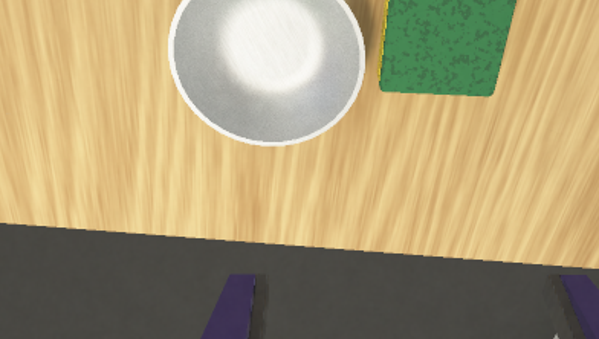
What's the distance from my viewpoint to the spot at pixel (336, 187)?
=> 452 mm from the camera.
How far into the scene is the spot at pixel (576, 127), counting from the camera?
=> Depth: 419 mm.
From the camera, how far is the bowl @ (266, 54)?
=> Close to 392 mm.
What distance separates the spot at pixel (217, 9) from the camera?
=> Roughly 373 mm from the viewpoint.
